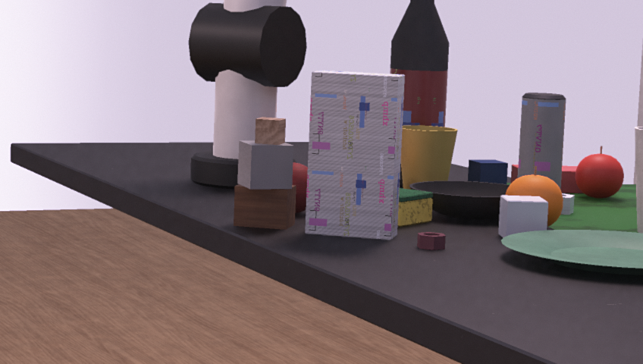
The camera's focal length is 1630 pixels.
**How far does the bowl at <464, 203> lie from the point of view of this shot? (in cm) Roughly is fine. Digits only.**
179

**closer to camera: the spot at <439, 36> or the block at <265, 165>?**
block at <265, 165>

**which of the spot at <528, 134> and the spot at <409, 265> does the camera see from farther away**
spot at <528, 134>

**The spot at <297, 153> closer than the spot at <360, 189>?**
no

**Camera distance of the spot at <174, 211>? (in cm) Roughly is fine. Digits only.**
181

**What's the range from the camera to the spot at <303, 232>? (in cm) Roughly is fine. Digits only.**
168

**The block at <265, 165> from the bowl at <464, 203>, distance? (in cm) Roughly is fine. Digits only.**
25

